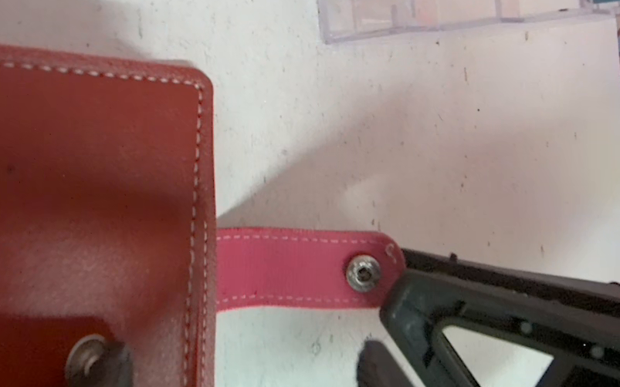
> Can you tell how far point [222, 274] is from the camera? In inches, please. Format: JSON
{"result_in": 5.7}
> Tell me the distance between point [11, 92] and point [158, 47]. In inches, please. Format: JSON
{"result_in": 2.1}
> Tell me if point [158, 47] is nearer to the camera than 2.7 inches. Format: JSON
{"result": false}
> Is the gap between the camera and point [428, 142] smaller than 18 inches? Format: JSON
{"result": true}
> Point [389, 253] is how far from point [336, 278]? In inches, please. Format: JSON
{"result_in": 0.6}
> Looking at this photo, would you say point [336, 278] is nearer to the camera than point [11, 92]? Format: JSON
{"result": false}
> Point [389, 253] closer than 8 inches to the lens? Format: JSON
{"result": true}
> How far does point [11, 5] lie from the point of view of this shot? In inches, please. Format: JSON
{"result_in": 3.8}
